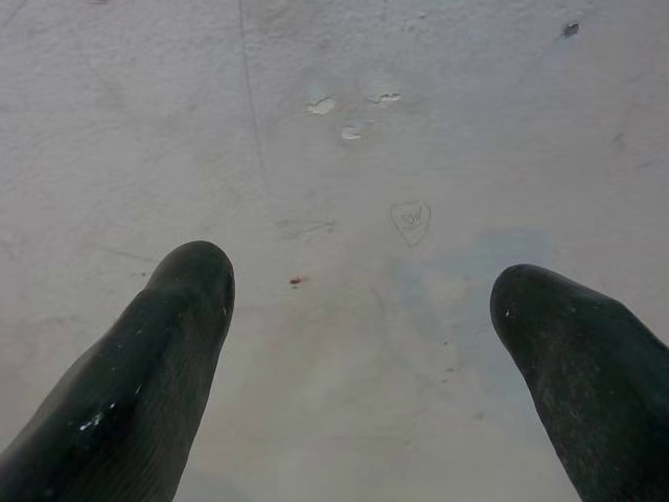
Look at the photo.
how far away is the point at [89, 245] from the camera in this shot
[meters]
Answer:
0.342 meters
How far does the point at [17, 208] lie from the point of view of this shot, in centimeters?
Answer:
32.4 centimeters
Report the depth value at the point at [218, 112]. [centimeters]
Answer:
27.5 centimeters
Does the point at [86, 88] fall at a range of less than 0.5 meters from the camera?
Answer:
yes
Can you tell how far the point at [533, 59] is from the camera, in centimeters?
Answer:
24.6 centimeters
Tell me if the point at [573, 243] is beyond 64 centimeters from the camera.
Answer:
no
